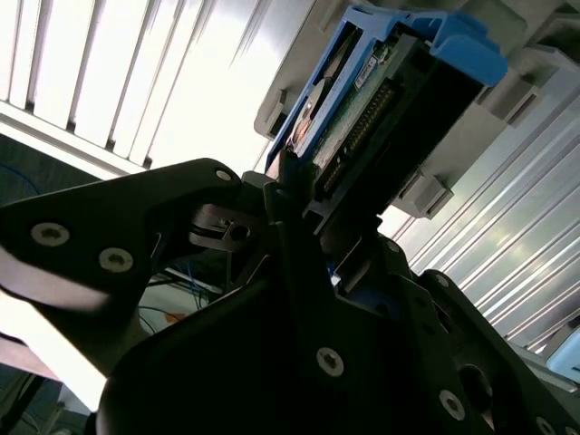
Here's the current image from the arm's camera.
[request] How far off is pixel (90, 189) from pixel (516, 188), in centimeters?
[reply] 41 cm
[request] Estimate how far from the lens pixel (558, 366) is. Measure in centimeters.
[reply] 46 cm
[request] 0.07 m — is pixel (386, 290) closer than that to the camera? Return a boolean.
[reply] False
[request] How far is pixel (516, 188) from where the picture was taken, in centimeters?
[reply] 37 cm
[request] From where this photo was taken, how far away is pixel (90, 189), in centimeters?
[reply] 8 cm
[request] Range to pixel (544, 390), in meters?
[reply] 0.09 m
